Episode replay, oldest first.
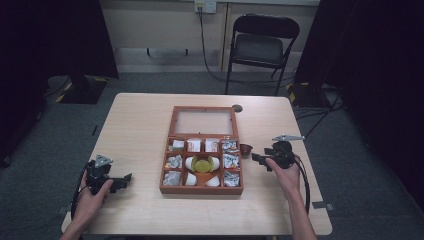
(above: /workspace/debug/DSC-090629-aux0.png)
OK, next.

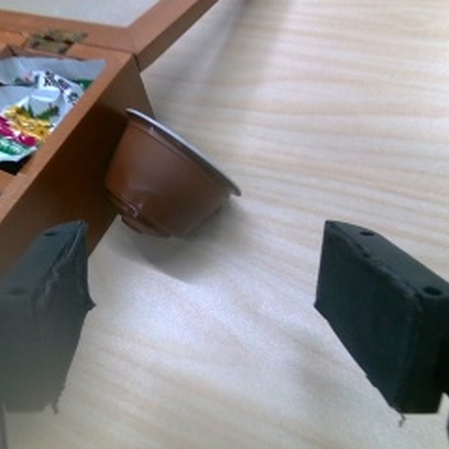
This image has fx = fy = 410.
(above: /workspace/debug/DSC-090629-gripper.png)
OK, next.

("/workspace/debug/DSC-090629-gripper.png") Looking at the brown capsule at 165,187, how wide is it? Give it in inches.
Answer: About 1.6 inches across.
